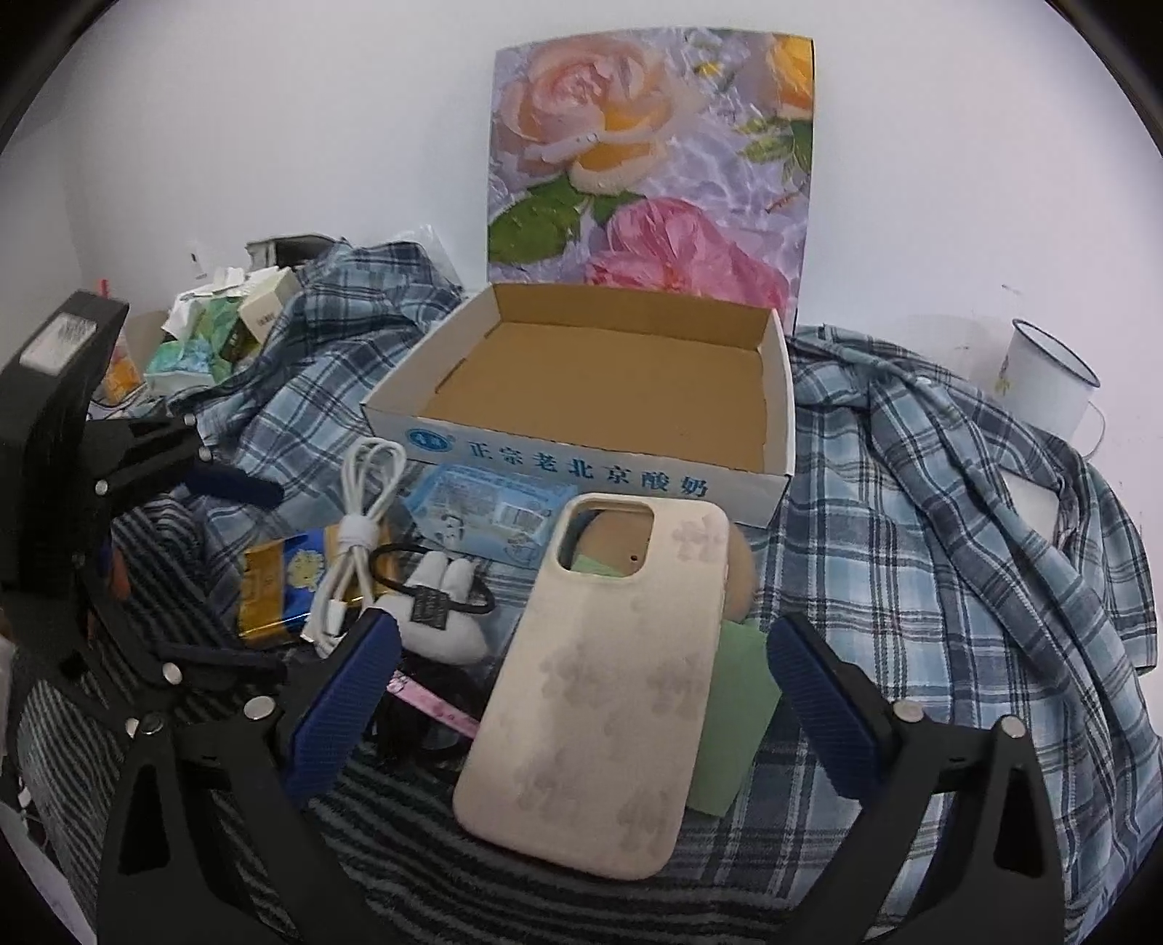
With axes x forward, y left, z up, give the vector in inches that goes from the camera to the blue wipes packet.

(7.8, 1.5, -0.4)

Where in 3D space is the white plush toy, relative to the camera? Use the camera axes x forward, y left, z up and give the answer in inches.

(6.0, 1.9, -2.3)

